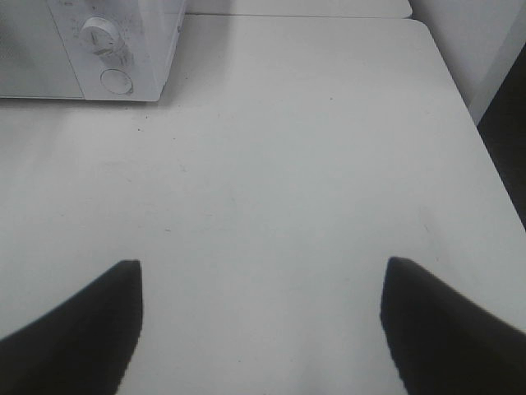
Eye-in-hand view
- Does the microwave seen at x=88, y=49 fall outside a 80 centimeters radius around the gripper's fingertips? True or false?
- False.
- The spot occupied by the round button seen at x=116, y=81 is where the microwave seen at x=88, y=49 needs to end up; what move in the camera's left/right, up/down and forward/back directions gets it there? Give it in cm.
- 1.1 centimeters to the right / 2.2 centimeters down / 5.1 centimeters forward.
